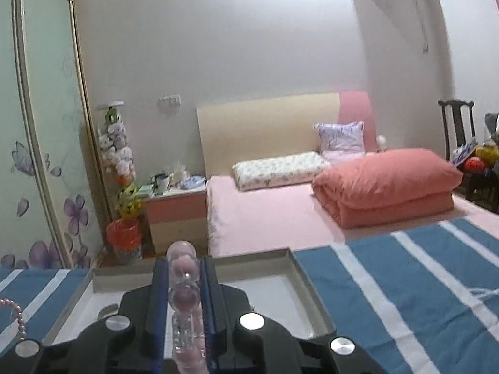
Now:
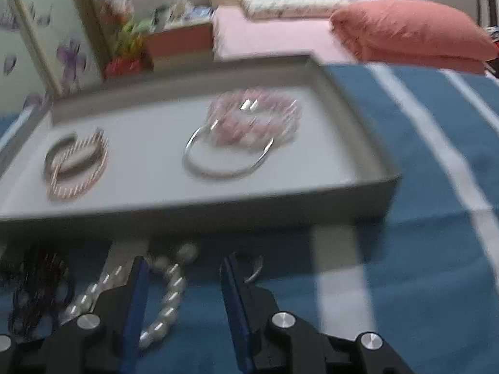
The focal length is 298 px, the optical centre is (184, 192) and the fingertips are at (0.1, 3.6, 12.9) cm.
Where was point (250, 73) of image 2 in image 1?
[240, 265]
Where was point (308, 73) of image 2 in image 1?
[286, 263]
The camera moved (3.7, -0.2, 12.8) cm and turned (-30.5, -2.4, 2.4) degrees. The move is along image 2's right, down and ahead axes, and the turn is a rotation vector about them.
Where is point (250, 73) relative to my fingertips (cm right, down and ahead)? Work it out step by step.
Same point in image 1: (240, 265)
Lens distortion: too large to triangulate
Depth ≈ 27.9 cm
Right of the camera ≈ 6.7 cm
Down from the camera ≈ -12.1 cm
From the fingertips = (right, down, depth) − fingertips = (6.7, -12.1, 27.9) − (0.1, 3.6, 12.9) = (6.6, -15.7, 15.0) cm
If I closed now, would that point be between the fingertips? no
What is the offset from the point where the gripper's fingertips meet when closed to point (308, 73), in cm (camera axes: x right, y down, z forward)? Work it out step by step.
Same point in image 1: (286, 263)
Lens distortion: too large to triangulate
Depth ≈ 26.5 cm
Right of the camera ≈ 12.6 cm
Down from the camera ≈ -12.0 cm
From the fingertips = (right, down, depth) − fingertips = (12.6, -12.0, 26.5) − (0.1, 3.6, 12.9) = (12.5, -15.6, 13.6) cm
If I closed now, would that point be between the fingertips? no
